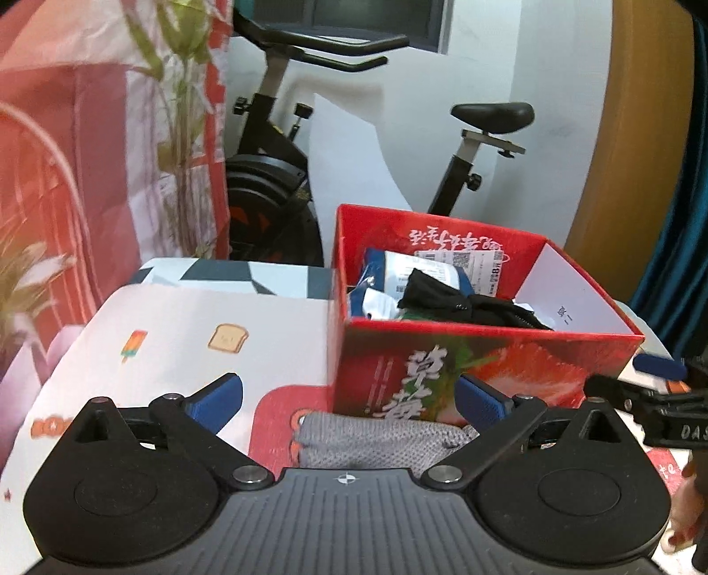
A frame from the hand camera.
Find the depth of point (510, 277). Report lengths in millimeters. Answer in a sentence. The estimated depth of point (510, 277) from the camera is 441 mm.
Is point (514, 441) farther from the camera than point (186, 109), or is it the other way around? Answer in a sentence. Seen from the camera, of point (514, 441) and point (186, 109) the further one is point (186, 109).
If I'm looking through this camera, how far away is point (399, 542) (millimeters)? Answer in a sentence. From where the picture was taken, point (399, 542) is about 40 mm away.
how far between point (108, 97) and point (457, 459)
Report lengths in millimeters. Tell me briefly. Point (108, 97) and point (457, 459) are 484 mm apart.
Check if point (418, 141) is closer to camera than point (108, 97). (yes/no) no
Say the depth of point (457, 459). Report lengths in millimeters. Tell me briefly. The image puts point (457, 459) at a depth of 61 mm.
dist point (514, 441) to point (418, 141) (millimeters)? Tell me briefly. Going straight from point (514, 441) to point (418, 141) covers 1188 mm.
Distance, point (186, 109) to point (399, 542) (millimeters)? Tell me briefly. From point (186, 109) to point (399, 542) it is 671 mm.
